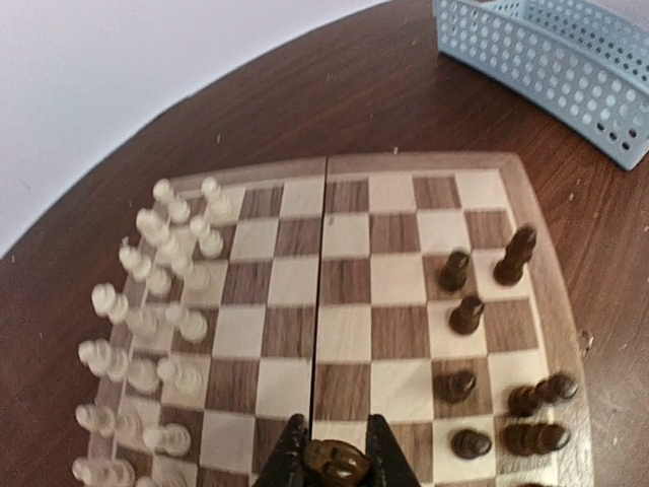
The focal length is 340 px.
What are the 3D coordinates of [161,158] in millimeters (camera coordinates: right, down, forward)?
(-184, -101, 325)

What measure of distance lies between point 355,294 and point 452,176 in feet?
0.352

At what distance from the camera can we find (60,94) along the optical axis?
29.3 cm

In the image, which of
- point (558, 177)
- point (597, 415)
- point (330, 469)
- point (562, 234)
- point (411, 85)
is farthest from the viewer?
point (411, 85)

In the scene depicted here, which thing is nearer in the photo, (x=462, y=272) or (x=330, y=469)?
(x=330, y=469)

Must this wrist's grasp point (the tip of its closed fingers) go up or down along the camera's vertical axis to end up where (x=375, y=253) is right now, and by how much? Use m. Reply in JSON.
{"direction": "up", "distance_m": 0.053}

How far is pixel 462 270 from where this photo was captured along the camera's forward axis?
0.161 metres

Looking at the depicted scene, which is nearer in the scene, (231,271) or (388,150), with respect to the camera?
(231,271)

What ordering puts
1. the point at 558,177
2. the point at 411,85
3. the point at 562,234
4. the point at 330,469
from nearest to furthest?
1. the point at 330,469
2. the point at 562,234
3. the point at 558,177
4. the point at 411,85

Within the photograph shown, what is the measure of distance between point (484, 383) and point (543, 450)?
5.0 centimetres

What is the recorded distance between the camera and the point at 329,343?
6.74 inches

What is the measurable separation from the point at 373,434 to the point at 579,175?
0.278m

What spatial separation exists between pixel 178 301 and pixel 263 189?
0.097 meters

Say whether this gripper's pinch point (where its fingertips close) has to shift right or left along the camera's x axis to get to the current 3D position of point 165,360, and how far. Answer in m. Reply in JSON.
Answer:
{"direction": "left", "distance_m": 0.085}

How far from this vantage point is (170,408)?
16.2 cm

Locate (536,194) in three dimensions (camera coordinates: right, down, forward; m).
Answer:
(0.157, -0.046, 0.230)

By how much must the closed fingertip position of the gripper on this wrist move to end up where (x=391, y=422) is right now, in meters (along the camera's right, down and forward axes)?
(0.026, 0.026, 0.053)

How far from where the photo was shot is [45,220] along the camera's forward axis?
318mm

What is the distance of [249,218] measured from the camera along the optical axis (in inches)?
8.81

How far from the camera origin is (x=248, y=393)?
163 mm

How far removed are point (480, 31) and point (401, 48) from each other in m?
0.121

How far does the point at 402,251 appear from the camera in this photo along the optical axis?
0.635 ft

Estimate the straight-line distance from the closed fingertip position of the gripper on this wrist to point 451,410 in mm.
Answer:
78

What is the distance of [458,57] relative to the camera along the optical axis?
1.091 feet

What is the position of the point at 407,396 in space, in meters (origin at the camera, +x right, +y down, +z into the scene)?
(0.035, 0.068, 0.151)

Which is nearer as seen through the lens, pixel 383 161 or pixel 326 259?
pixel 326 259

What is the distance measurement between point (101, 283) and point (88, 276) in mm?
23
